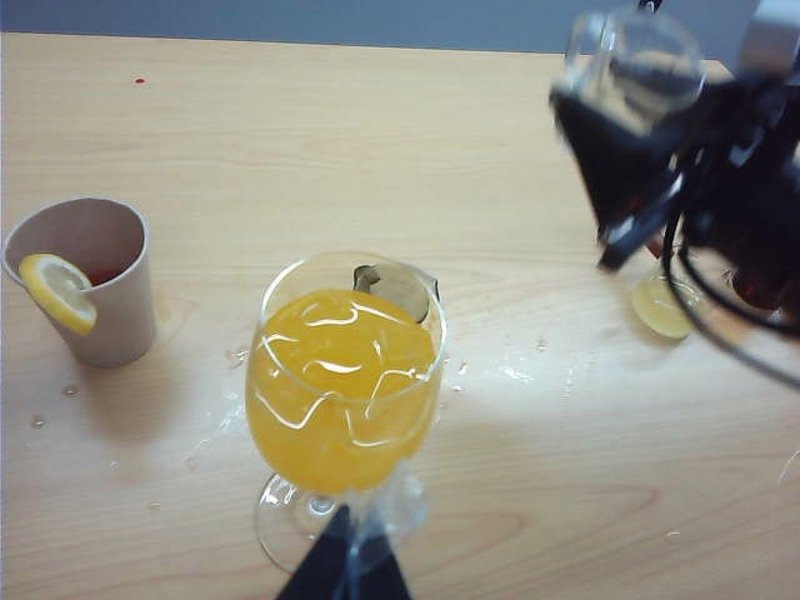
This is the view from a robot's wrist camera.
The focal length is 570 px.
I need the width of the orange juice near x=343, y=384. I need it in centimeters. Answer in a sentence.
To grasp the orange juice near x=343, y=384, the gripper must open about 7.1 cm.

